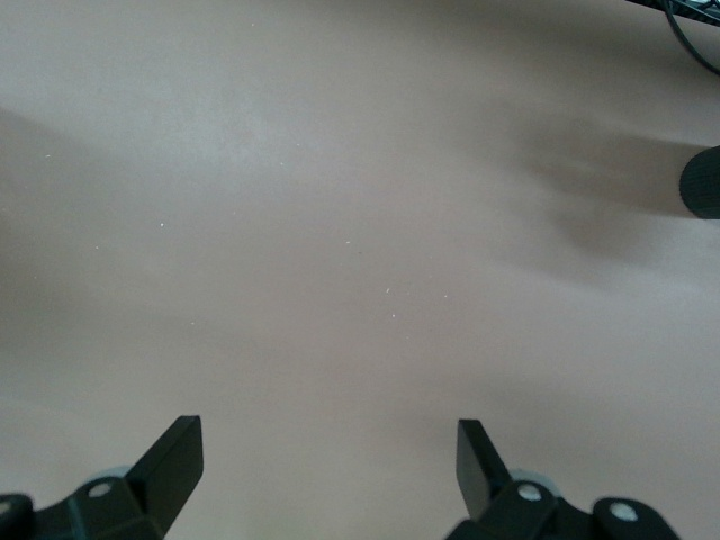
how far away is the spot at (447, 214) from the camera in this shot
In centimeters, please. 59.7 centimeters
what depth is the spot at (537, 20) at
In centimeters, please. 57.0 centimeters
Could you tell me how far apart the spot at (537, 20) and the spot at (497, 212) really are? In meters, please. 0.255 meters
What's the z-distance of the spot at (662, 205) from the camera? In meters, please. 0.583 meters
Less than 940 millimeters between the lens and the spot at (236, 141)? Yes
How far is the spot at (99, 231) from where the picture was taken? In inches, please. 24.4 inches
